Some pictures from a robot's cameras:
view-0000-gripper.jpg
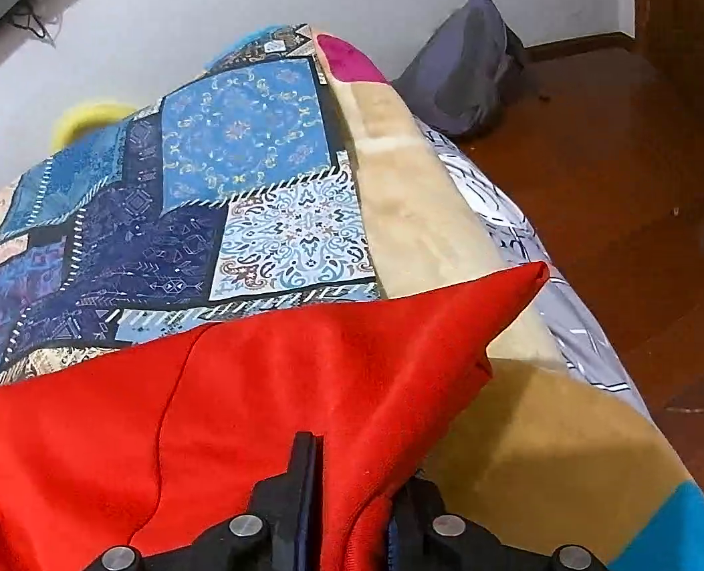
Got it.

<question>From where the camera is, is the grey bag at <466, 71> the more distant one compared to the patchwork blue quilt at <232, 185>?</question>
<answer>yes</answer>
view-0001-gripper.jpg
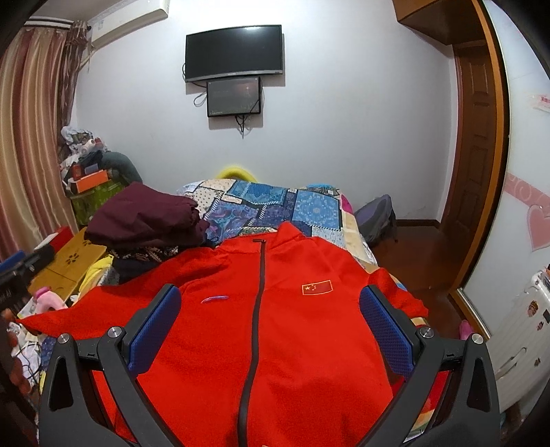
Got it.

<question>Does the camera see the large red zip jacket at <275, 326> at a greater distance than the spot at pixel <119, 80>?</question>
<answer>no</answer>
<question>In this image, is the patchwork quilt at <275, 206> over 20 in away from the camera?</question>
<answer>yes</answer>
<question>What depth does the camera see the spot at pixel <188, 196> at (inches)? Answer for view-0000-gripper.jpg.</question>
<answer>15.8 in</answer>
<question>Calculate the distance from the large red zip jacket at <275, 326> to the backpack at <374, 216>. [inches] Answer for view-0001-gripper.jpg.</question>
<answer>55.1 in</answer>
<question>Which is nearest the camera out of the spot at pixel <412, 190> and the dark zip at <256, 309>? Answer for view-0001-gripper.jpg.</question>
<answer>the dark zip at <256, 309></answer>
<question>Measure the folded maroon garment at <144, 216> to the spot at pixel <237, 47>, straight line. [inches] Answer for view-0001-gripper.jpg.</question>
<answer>55.9 in</answer>
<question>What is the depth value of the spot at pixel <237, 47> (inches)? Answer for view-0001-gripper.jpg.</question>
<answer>42.6 in</answer>
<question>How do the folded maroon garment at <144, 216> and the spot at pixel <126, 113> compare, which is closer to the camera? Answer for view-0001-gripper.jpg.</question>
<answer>the folded maroon garment at <144, 216></answer>
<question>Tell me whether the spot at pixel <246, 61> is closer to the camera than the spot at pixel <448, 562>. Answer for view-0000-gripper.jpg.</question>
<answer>no</answer>
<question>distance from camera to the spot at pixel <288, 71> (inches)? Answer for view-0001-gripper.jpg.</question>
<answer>48.1 in</answer>
